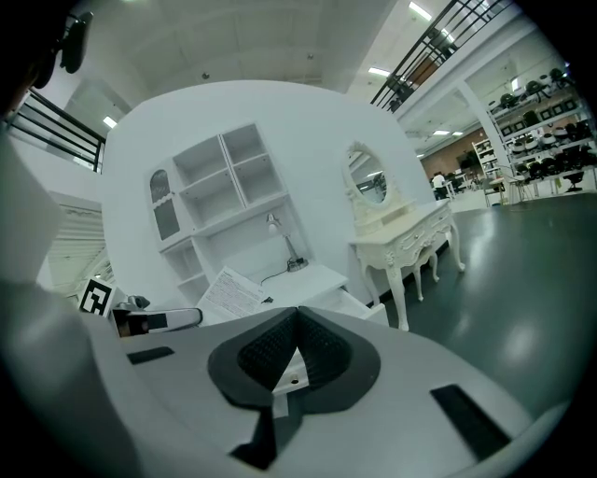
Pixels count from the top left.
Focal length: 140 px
Query: Is the drawer seen at (358, 305) more in the foreground than the packet seen at (230, 293)? Yes or no?
Result: no
Query: The spot at pixel (350, 110) closer than the spot at pixel (223, 221)? Yes or no?
Result: no
Query: The spot at pixel (400, 156) closer than 80 cm to the lens? Yes or no?
Result: no
Query: In this image, which is closer: the spot at pixel (301, 304) or the spot at pixel (254, 148)?
Result: spot at pixel (301, 304)
Query: How far back from the lens is the spot at pixel (288, 169), in centimeters? A rough figure will do. Just the number.
Result: 108
Query: Work out how far the spot at pixel (341, 164) is from the camera's viewpoint. Give it in centimeters. A rough figure will do. Just the number.
Result: 114
Query: how far between the drawer seen at (358, 305) and the packet seen at (230, 293)
Give it in centimeters. A rough figure will do. Just the number.
Result: 39
Query: Give the 3D distance separating the spot at pixel (350, 110) and the spot at pixel (223, 221). Give it in centimeters. A rough figure will do. Just the number.
Result: 172
